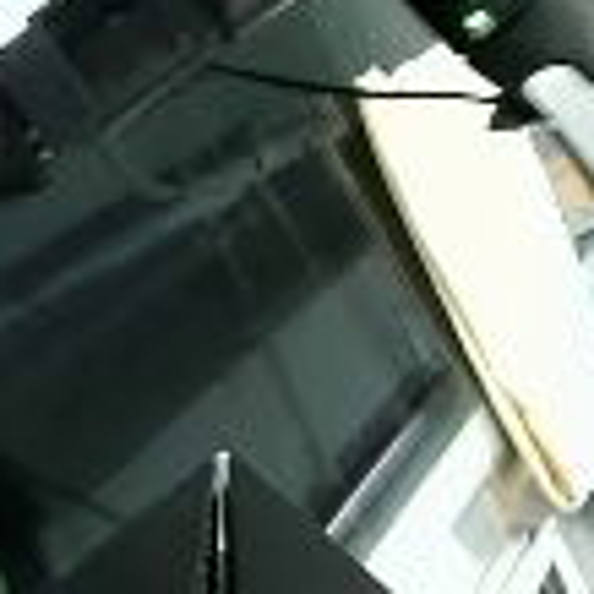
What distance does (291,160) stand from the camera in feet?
2.678

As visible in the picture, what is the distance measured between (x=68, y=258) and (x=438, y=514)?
1.100 ft

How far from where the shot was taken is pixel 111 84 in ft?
1.522

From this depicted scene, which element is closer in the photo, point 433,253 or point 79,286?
point 79,286

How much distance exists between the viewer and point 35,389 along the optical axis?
588 mm

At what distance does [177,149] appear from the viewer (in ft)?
2.372

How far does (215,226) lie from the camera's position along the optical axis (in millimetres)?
734

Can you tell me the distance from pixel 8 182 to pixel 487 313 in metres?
0.513

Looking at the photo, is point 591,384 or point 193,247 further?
point 591,384

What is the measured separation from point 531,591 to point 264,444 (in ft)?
0.891

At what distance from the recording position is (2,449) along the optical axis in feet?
1.845

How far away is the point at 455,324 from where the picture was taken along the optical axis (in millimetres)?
927

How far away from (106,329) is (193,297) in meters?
0.074

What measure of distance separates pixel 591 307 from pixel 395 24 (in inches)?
10.67

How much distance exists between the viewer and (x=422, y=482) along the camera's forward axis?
840 mm

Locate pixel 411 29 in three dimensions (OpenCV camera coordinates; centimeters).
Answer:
(8.6, -20.1, 99.2)

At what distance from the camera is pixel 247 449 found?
703 mm

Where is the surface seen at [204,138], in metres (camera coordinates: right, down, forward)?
(-0.053, -0.090, 0.746)

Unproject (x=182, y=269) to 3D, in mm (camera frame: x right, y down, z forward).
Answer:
(-61, -15, 700)

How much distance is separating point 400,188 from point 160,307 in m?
0.260
